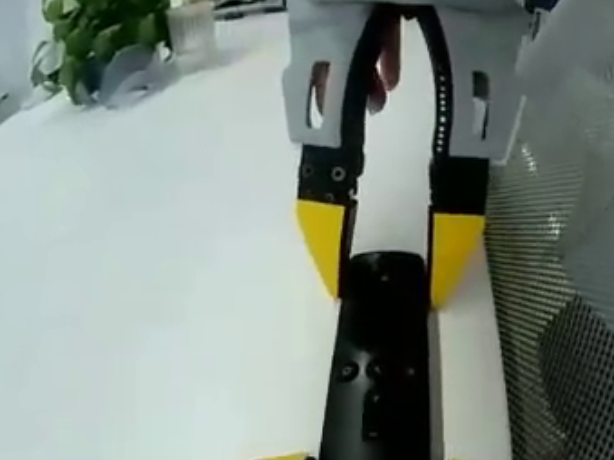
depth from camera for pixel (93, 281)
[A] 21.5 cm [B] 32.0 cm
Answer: A
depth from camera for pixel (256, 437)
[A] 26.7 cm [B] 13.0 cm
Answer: B
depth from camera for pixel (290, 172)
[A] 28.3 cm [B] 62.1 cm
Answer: A
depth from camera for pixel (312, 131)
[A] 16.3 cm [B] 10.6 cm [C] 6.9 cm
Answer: A
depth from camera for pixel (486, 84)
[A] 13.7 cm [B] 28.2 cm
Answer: A
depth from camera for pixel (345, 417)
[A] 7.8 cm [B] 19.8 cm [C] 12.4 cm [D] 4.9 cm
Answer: C
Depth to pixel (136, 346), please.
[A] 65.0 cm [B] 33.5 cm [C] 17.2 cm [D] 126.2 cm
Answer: C
